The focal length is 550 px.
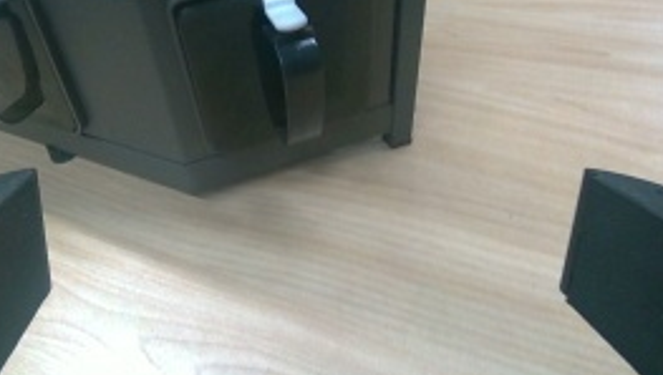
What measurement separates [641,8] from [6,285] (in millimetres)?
450

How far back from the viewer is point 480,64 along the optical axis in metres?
0.372

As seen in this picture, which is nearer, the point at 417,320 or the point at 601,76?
the point at 417,320

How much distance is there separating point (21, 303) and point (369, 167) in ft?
0.780

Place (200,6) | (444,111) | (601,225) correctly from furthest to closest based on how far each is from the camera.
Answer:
(444,111)
(200,6)
(601,225)

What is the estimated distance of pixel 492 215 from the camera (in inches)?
11.04

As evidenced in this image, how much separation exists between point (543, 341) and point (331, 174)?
5.02 inches

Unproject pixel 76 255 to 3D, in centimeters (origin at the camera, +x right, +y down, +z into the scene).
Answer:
(-13.0, 3.5, 26.8)

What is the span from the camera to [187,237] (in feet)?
0.900

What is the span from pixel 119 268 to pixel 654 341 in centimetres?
23.1

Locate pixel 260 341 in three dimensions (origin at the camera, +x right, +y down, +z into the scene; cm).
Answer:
(-3.1, 6.5, 23.4)

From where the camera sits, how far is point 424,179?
11.74 inches

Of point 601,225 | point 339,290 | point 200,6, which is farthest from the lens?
point 339,290

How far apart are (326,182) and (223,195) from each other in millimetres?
56

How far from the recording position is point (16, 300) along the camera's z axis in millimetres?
79

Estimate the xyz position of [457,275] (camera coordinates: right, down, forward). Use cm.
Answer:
(5.4, 3.9, 25.6)

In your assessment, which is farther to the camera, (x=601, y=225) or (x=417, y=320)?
(x=417, y=320)

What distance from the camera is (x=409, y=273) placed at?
25.7 cm

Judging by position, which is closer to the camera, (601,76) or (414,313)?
(414,313)

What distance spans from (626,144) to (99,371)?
28.6cm

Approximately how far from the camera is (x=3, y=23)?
23.4 cm

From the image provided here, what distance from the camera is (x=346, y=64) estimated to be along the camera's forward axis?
10.00 inches

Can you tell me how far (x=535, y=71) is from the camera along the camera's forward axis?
36.3 centimetres
